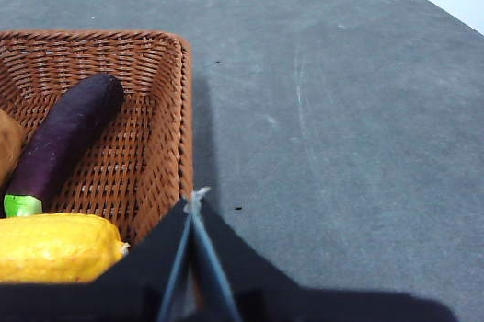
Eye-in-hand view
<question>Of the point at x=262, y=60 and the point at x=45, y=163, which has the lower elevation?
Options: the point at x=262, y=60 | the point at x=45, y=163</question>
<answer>the point at x=262, y=60</answer>
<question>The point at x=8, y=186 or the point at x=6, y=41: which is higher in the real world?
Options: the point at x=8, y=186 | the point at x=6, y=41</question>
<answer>the point at x=6, y=41</answer>
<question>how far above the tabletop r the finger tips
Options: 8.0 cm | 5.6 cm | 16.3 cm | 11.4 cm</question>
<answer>11.4 cm</answer>
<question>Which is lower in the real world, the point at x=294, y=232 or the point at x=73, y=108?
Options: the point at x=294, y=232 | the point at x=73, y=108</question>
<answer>the point at x=294, y=232</answer>
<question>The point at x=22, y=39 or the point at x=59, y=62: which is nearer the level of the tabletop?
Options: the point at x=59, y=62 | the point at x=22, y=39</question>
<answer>the point at x=59, y=62</answer>
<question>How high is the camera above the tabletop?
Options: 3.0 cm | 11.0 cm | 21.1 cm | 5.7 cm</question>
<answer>21.1 cm</answer>
